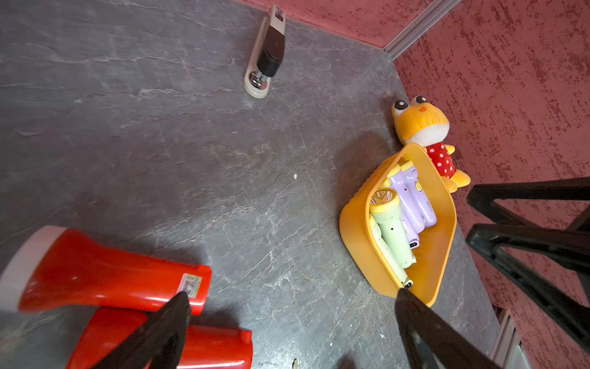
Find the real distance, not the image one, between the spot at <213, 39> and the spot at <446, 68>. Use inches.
Approximately 23.1 inches.
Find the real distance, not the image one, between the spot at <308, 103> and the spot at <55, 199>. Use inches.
Approximately 12.5 inches.
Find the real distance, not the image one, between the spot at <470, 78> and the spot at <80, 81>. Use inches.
Approximately 28.8 inches.
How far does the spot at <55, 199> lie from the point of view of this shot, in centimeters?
Approximately 16.4 centimeters.
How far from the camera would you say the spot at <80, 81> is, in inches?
Approximately 7.6 inches.
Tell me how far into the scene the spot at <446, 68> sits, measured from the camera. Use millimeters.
Approximately 549 millimeters.
